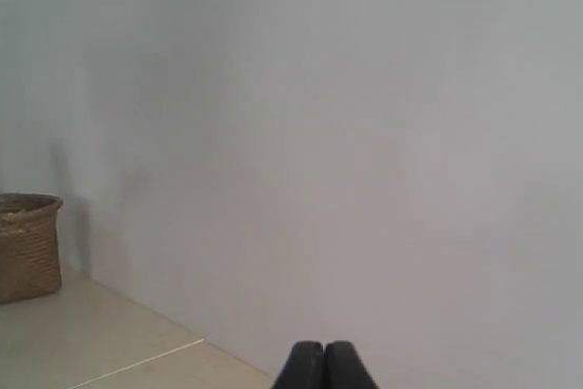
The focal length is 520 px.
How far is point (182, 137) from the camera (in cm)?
82.8
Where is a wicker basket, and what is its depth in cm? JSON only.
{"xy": [20, 244], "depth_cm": 104.2}
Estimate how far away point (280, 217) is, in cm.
72.9
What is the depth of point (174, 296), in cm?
96.4
